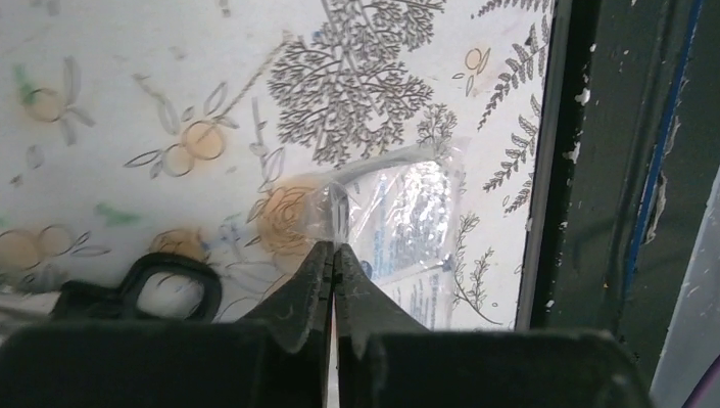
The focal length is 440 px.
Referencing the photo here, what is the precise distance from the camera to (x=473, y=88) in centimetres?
17.1

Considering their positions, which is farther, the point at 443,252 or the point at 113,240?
the point at 443,252

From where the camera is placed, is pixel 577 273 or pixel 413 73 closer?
pixel 413 73

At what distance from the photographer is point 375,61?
14.9cm

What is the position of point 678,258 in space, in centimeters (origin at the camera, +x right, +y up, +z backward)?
(20.2, -3.4, -28.7)

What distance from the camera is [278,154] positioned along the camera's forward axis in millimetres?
145

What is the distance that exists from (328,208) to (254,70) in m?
0.055

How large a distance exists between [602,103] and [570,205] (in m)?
0.050

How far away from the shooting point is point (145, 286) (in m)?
0.140

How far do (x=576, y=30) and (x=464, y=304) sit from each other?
131mm

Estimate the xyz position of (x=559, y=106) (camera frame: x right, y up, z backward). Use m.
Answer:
(0.088, 0.043, -0.196)

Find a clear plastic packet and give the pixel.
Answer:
(406, 216)

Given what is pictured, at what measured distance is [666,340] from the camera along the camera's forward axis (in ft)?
1.064

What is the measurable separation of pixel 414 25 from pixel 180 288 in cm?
12.0

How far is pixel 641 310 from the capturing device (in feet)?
0.955

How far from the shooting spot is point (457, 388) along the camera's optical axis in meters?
0.032

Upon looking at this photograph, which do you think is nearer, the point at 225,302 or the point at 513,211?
the point at 225,302

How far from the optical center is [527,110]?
0.188 meters
